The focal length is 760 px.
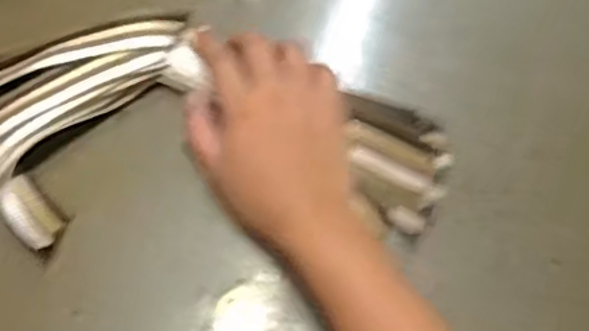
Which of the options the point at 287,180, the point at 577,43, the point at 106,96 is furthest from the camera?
the point at 577,43

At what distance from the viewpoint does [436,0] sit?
52.3 centimetres

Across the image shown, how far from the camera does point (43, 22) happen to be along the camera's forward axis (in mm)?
502

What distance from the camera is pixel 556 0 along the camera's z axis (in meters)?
0.537

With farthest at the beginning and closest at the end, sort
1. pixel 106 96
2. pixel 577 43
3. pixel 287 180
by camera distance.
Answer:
pixel 577 43, pixel 106 96, pixel 287 180

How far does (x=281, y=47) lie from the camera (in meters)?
0.454

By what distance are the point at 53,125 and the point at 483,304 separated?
0.266 m

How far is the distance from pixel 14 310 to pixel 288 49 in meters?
0.215

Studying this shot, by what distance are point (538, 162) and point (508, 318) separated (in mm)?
108

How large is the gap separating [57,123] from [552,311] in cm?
30.3

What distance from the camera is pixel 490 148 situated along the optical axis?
0.481m

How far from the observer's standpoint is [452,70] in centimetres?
50.5

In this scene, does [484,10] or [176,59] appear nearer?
[176,59]

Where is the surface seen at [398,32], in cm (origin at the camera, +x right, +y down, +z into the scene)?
(6.9, -8.8, 50.9)

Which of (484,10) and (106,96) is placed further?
(484,10)

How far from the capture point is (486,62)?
1.669 feet

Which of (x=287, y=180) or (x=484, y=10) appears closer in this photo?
(x=287, y=180)

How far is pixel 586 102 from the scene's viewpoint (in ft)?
1.632

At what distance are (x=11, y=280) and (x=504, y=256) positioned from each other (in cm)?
28.2

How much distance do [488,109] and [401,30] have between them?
78 mm

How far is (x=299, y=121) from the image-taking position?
43.0 cm

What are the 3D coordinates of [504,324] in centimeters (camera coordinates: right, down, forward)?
(11.5, 8.7, 42.3)

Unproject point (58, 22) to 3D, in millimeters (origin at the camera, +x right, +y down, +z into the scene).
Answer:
(-159, -96, 506)
